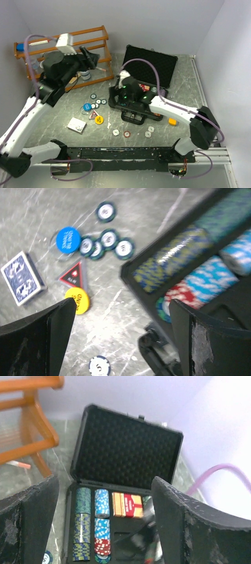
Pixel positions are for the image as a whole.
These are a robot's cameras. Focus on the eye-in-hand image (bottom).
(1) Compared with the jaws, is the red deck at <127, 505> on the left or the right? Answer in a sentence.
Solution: Aligning the TCP with the red deck at <127, 505> requires a shift to the right.
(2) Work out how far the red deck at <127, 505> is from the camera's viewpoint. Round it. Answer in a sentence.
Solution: From the viewpoint of this photo, the red deck at <127, 505> is 22 inches away.
